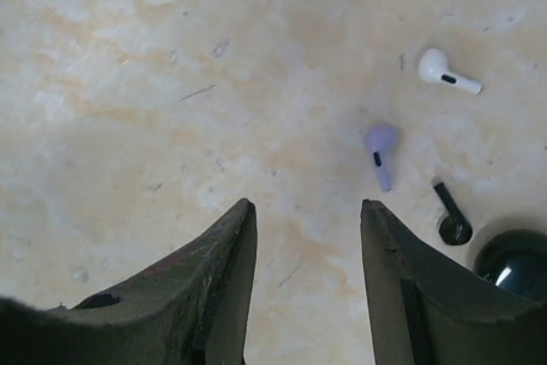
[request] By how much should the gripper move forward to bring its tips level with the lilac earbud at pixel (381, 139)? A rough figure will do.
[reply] 75 millimetres in the pointing direction.
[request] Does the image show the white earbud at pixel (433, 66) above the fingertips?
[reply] Yes.
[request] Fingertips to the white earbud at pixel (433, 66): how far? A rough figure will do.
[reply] roughly 111 millimetres
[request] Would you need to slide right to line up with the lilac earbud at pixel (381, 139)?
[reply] yes
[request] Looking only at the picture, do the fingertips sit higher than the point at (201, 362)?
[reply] Yes.
